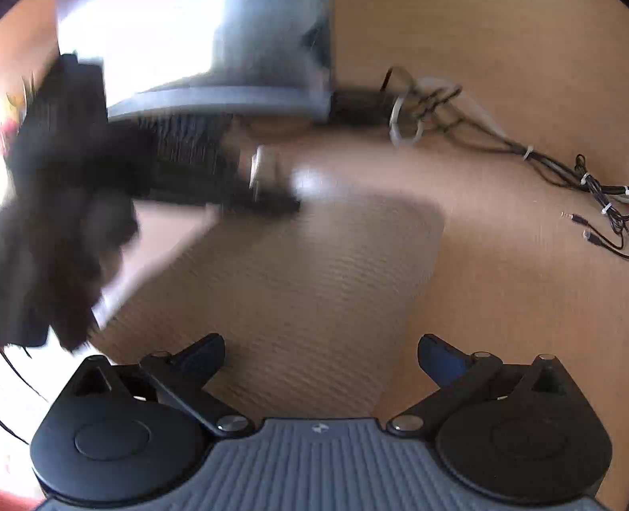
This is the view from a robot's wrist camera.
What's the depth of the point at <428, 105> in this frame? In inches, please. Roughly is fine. 13 in.
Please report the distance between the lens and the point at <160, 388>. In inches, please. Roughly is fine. 3 in.
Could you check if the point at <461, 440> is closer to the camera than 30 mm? No.
